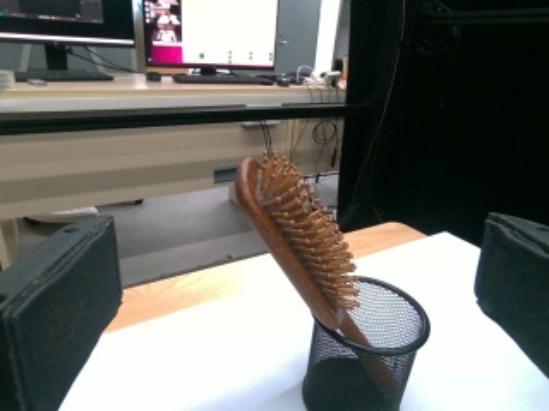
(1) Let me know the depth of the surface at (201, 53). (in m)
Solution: About 1.66 metres from the camera.
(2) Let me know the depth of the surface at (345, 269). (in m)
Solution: About 0.25 metres from the camera.
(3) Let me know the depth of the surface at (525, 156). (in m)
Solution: About 1.22 metres from the camera.
